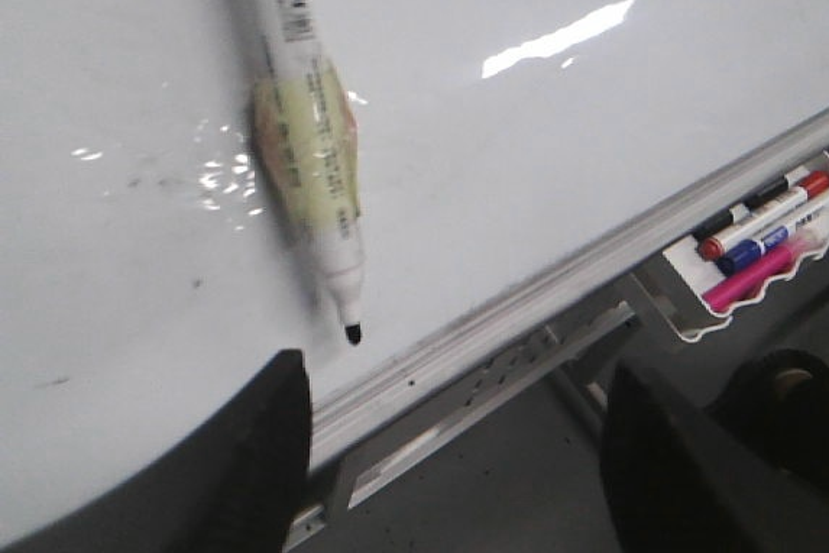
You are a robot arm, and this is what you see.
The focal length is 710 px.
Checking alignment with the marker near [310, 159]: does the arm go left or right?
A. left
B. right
A
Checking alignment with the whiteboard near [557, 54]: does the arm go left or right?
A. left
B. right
B
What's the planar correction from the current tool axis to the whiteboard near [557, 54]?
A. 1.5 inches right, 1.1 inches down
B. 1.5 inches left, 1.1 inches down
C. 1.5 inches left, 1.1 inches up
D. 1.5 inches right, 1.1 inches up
D
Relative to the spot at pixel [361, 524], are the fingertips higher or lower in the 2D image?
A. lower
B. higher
B
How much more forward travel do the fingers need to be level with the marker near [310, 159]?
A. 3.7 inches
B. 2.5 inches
A
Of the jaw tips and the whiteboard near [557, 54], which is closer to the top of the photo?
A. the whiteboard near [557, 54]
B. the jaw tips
A
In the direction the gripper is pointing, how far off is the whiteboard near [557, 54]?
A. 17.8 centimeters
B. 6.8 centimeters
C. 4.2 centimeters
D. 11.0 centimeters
A
